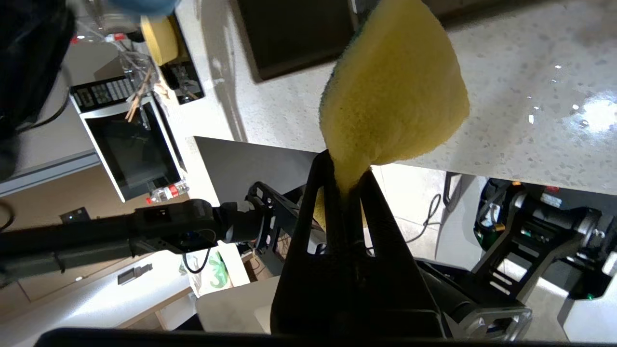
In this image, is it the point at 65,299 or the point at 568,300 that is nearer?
the point at 568,300

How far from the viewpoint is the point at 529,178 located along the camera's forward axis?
0.622 feet

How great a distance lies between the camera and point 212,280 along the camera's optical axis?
5.040 feet

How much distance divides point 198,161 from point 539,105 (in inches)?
46.69

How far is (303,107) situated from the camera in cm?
37.8

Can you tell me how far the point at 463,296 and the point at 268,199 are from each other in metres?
0.399

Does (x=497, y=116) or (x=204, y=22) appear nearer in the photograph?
(x=497, y=116)

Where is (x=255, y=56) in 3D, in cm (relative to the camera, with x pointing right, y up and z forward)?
(-8.3, 18.0, 47.1)

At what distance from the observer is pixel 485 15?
17.9 centimetres

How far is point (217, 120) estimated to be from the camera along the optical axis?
695 mm

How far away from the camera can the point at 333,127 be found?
10.4 cm

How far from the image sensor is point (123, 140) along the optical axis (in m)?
1.214

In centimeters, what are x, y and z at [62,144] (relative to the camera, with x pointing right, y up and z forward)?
(-116.3, 14.2, 143.9)

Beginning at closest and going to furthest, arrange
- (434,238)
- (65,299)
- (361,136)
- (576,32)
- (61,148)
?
1. (361,136)
2. (576,32)
3. (434,238)
4. (61,148)
5. (65,299)

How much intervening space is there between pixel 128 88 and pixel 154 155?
28.5cm

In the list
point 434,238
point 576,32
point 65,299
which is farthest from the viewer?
point 65,299

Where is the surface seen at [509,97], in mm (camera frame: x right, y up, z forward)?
(117, 46, 182)

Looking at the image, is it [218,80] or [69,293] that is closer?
[218,80]

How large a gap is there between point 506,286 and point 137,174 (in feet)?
4.423

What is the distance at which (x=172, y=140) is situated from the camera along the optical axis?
133.1 cm

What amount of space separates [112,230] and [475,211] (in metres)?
0.929

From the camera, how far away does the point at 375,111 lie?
10.3 cm

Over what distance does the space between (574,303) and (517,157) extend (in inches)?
36.59
